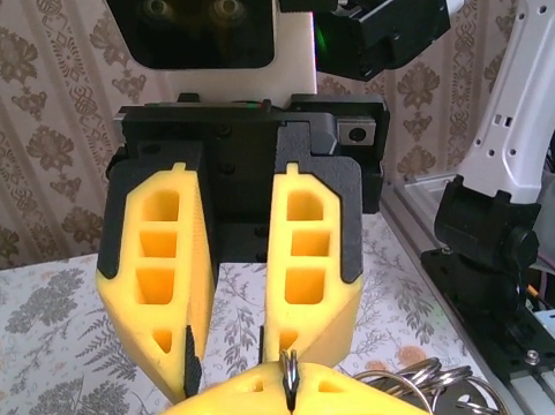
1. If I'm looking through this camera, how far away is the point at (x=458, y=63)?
Around 68.2 centimetres.
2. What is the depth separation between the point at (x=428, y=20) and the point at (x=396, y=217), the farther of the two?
Roughly 43.8 centimetres.
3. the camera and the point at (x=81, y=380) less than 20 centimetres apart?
nope
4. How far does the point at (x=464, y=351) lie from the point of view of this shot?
Looks like 44.6 centimetres.
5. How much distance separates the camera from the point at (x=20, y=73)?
That's 61.4 centimetres.
